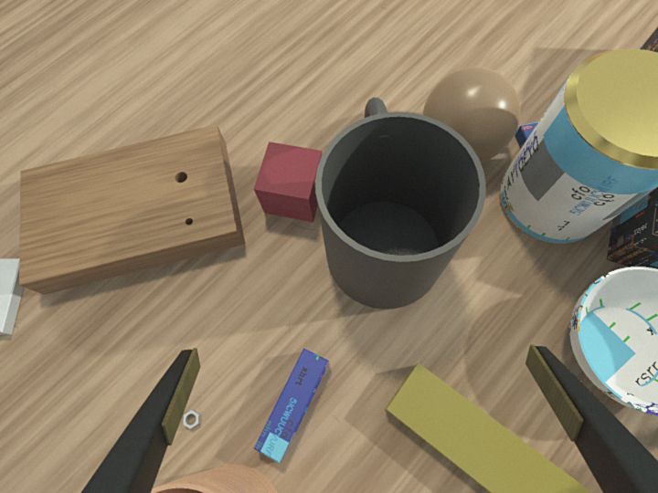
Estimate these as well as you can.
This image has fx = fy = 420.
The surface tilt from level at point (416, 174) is 90°.
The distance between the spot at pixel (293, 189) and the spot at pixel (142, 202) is 11 centimeters.
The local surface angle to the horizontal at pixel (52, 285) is 90°.
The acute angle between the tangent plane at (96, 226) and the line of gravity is 90°.
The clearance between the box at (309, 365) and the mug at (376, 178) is 5 centimeters.
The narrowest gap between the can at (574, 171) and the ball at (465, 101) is 1 centimeter.
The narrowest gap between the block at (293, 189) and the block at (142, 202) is 2 centimeters.
